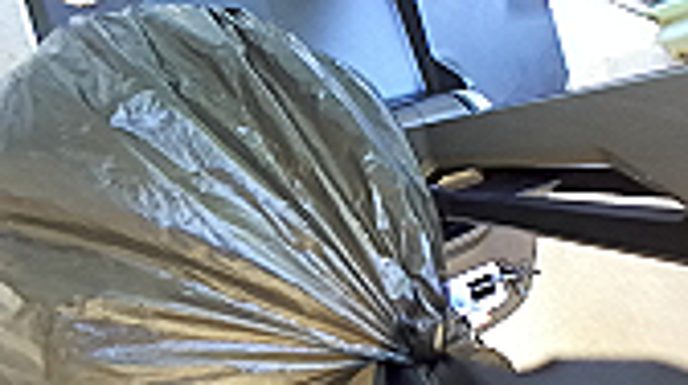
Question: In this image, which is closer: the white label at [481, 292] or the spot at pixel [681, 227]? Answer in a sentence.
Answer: Of the white label at [481, 292] and the spot at pixel [681, 227], nearest the camera position is the spot at pixel [681, 227].

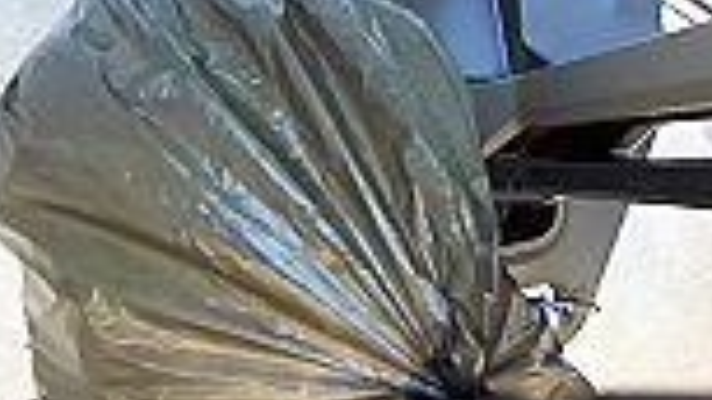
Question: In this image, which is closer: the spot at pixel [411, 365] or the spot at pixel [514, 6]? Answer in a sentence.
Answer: Of the spot at pixel [411, 365] and the spot at pixel [514, 6], nearest the camera position is the spot at pixel [411, 365].

